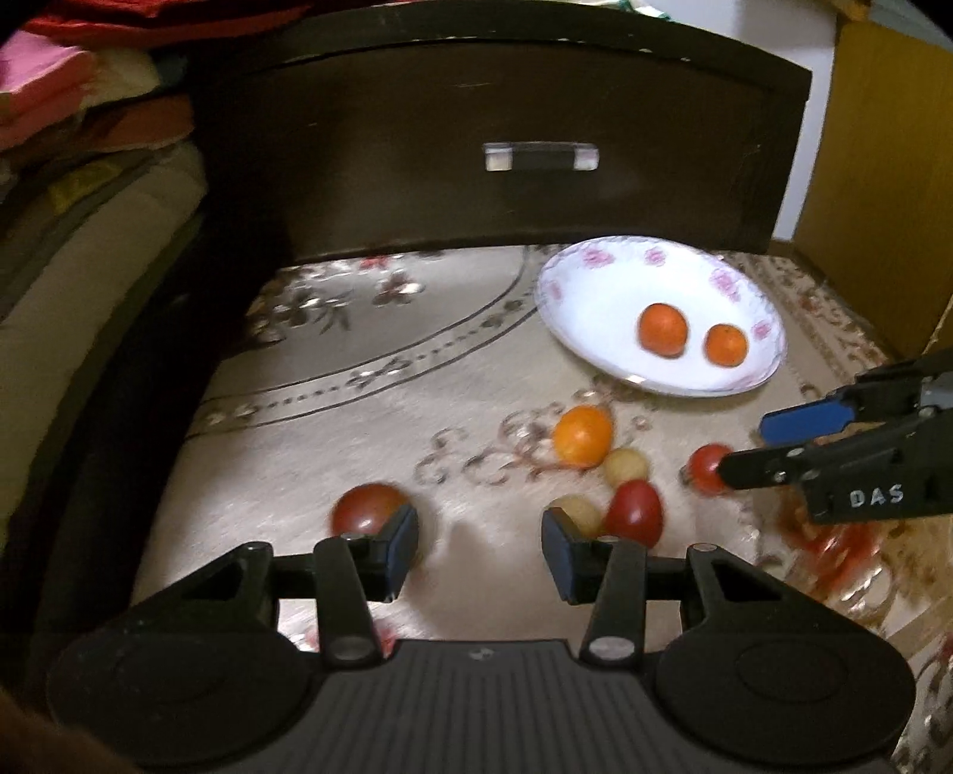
(1) ok so the orange fruit @ (x=584, y=431) and the red tomato @ (x=633, y=517), which one is further away from the camera in this shot
Solution: The orange fruit.
(2) How wide does the orange fruit @ (x=584, y=431) measure?
Solution: 31 mm.
(3) How far does the camera sit from the white floral plate?
Solution: 320 mm.
